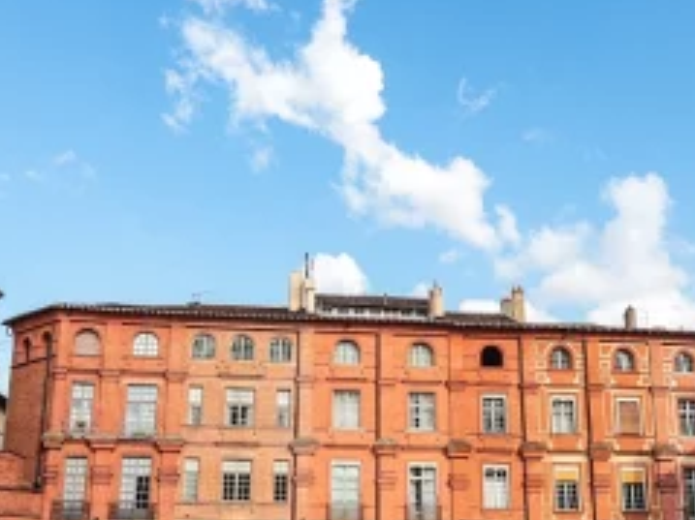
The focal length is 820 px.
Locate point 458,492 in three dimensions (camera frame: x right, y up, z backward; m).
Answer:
(4.61, -9.68, -32.86)

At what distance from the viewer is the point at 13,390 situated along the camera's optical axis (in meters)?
35.7

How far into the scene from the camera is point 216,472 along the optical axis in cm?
3289

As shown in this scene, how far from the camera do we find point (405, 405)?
34.3 metres

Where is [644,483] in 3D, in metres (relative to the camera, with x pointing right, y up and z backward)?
(12.67, -9.56, -33.21)

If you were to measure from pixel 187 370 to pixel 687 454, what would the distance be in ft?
70.8

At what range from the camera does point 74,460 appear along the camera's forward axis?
1303 inches

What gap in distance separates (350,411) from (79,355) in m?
11.4

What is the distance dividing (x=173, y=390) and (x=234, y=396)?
8.10 ft

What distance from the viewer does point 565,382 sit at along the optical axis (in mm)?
34770

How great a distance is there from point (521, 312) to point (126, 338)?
18.1 meters

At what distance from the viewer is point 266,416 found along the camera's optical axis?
33935 mm

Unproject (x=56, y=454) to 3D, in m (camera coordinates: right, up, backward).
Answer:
(-11.45, -7.85, -32.93)

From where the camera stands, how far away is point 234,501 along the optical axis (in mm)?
32556

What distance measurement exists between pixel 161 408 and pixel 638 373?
2042 cm

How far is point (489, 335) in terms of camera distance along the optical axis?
116ft

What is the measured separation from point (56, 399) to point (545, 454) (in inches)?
794

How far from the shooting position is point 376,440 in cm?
3352
